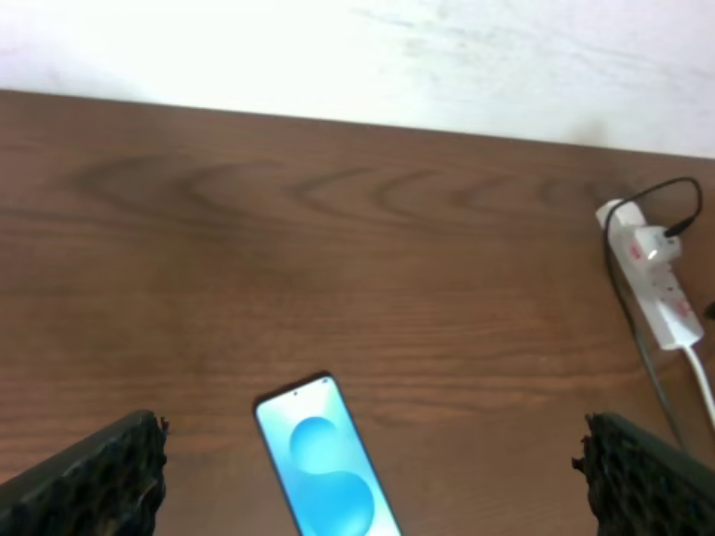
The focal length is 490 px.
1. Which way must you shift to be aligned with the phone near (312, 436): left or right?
left
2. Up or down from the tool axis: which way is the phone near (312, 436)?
down
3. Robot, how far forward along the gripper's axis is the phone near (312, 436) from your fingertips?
approx. 8.9 inches
